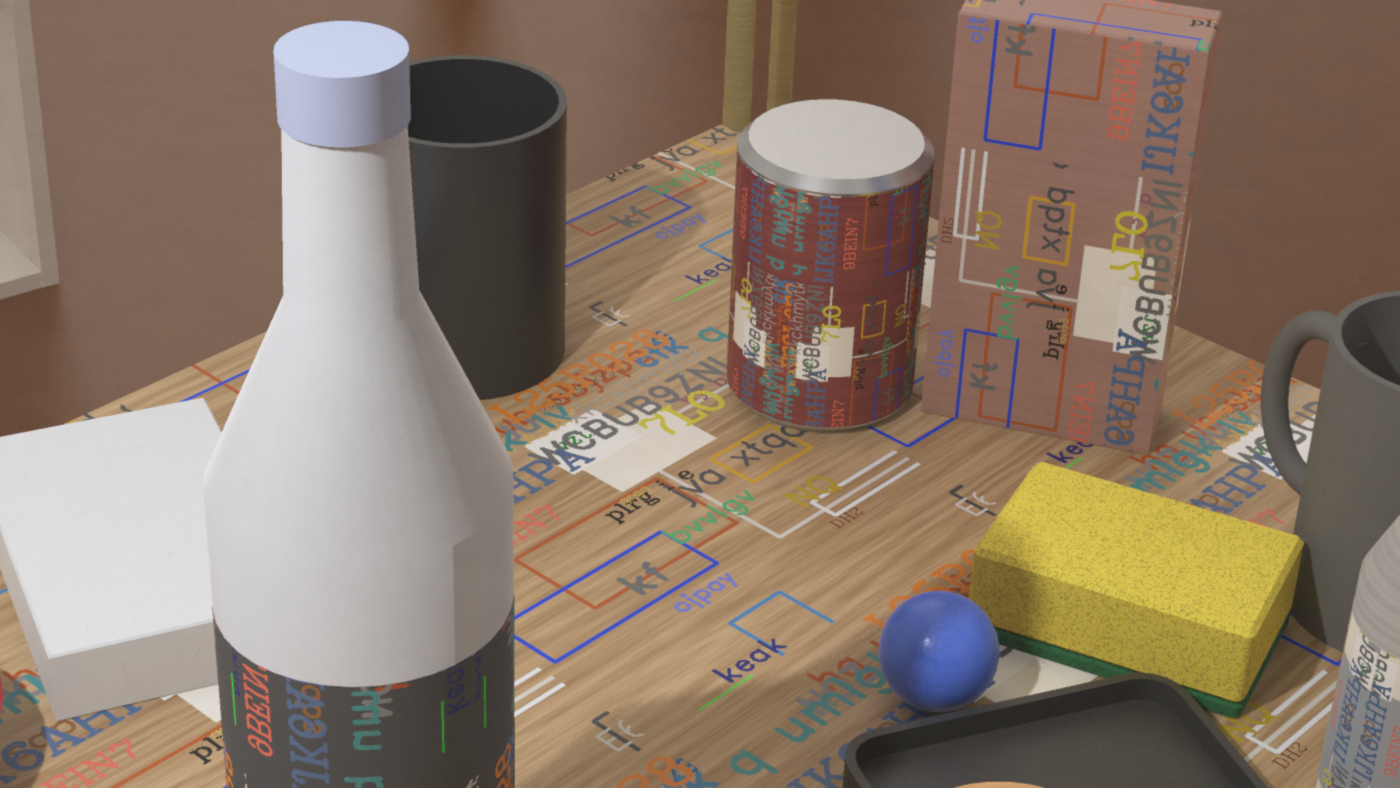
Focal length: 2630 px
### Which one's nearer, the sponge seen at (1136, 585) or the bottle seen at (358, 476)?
the bottle

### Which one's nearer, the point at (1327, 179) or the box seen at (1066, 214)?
the box seen at (1066, 214)

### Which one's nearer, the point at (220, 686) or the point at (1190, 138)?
the point at (220, 686)

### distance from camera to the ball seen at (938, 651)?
84.8 centimetres

